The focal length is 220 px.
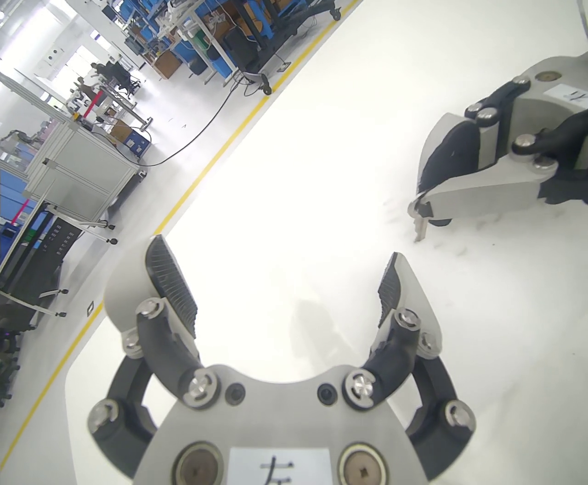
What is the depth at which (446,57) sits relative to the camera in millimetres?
247

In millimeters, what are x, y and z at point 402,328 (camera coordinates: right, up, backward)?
(44, -33, -82)

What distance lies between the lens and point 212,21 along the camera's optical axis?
7.644ft

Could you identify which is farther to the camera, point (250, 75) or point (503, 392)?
point (250, 75)

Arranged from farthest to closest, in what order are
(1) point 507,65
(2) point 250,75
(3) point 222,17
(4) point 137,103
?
1. (4) point 137,103
2. (3) point 222,17
3. (2) point 250,75
4. (1) point 507,65

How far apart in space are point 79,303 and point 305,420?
3.208 metres

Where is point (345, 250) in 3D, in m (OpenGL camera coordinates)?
(0.059, -0.008, -0.218)

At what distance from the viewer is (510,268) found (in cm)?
14.9

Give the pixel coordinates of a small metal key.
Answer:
(421, 228)

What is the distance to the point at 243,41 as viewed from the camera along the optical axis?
1842 millimetres

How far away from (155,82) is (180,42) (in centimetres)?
193.1

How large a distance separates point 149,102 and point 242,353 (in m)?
5.726

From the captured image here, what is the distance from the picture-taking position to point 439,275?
17.0 centimetres

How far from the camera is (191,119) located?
2.727 m

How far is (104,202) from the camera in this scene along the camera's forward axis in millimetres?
2626

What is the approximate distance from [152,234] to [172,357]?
2269 millimetres

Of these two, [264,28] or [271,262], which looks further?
[264,28]

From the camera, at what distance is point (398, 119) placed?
246 mm
